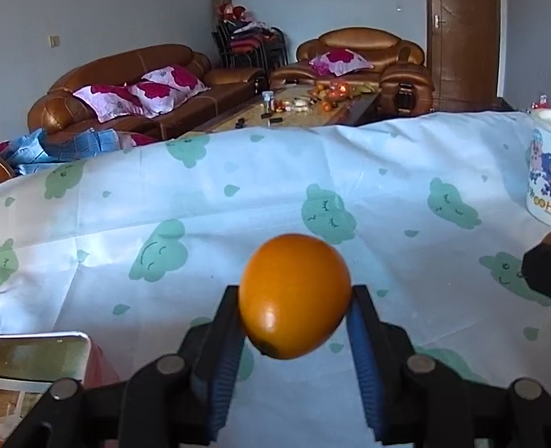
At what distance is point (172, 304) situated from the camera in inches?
9.49

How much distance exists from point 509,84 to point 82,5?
435.6 cm

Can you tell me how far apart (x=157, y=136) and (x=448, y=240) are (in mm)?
2145

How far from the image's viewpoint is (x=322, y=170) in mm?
331

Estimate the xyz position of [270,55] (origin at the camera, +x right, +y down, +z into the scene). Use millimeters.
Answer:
(-78, -1877, 3744)

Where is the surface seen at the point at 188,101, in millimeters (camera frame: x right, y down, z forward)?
(-693, -953, 2671)

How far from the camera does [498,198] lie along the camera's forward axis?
0.321m

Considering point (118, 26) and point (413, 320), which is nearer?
point (413, 320)

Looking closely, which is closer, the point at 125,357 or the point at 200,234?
the point at 125,357

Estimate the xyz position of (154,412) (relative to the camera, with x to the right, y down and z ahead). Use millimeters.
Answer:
(-25, 39, 65)

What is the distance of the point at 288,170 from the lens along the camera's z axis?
12.98 inches

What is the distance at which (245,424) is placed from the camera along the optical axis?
0.525 ft

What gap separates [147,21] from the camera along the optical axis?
3.018 metres

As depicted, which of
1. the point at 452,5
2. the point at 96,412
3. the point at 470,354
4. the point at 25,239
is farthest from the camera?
the point at 452,5

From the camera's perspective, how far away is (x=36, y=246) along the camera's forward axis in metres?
0.286

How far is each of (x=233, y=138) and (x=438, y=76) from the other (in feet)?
13.464

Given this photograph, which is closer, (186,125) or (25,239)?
(25,239)

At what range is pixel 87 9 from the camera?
2349 mm

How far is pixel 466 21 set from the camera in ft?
10.398

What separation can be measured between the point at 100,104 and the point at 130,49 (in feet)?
3.945

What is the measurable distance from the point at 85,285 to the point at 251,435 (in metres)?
0.184

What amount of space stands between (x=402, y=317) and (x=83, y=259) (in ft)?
0.853

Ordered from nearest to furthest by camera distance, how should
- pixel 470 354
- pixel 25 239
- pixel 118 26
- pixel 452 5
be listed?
pixel 470 354 < pixel 25 239 < pixel 118 26 < pixel 452 5
